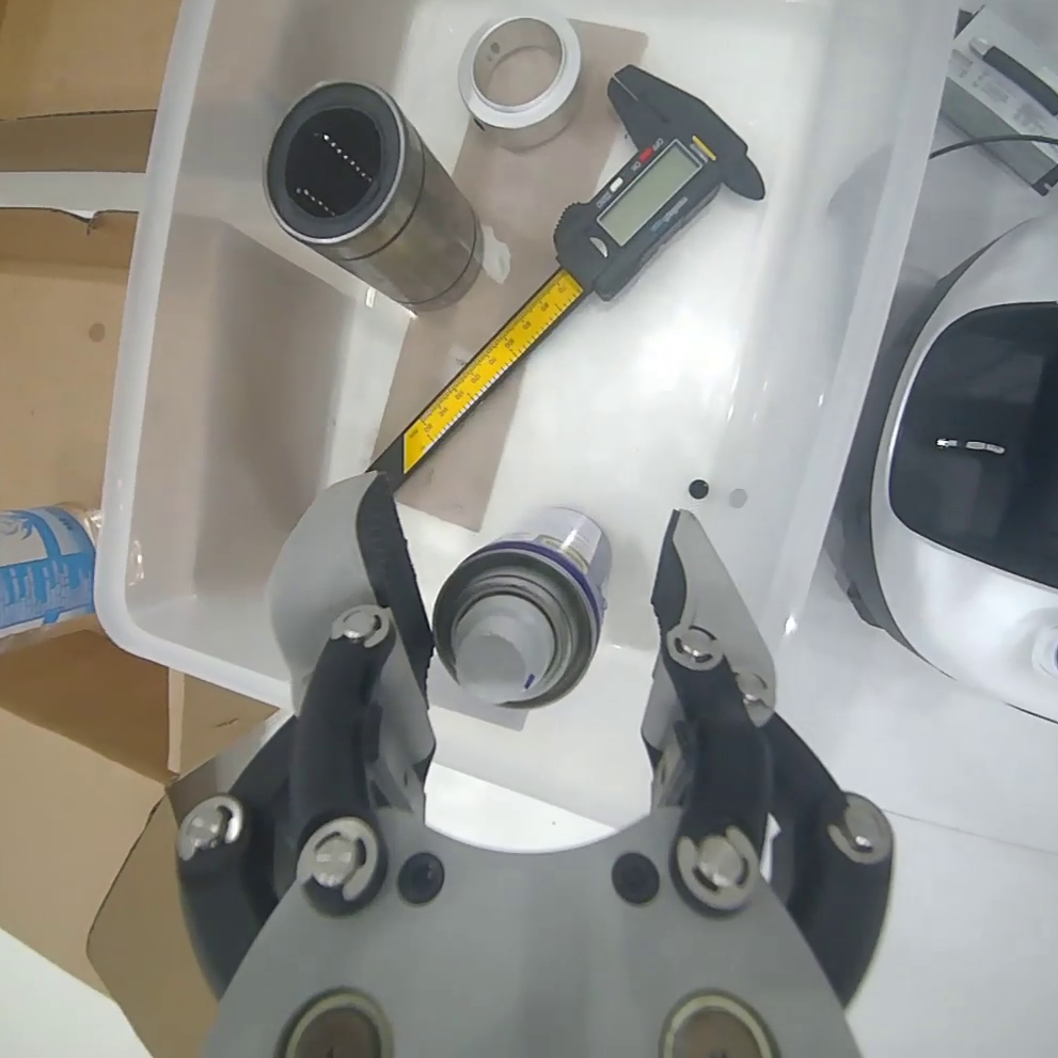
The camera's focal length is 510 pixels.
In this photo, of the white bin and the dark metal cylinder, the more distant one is the white bin.
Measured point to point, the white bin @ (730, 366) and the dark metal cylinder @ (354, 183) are 15cm apart.
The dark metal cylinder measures 5cm across.
